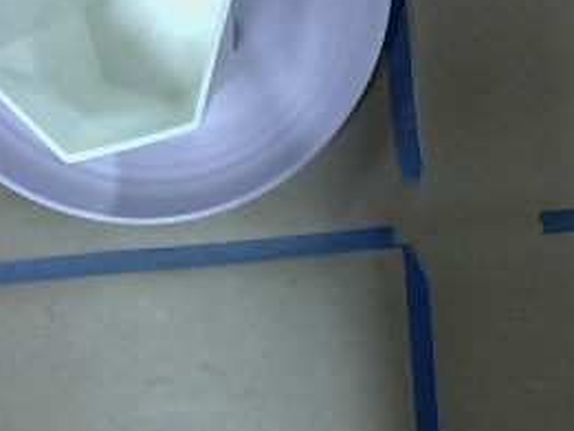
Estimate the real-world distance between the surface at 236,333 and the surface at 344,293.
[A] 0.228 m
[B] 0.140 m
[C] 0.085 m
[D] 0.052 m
D
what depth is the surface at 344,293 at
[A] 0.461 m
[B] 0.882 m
A
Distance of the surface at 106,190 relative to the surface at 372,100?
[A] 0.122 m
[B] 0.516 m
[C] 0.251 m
A
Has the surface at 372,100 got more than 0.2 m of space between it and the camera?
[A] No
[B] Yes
B
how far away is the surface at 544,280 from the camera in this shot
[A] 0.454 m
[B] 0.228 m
A
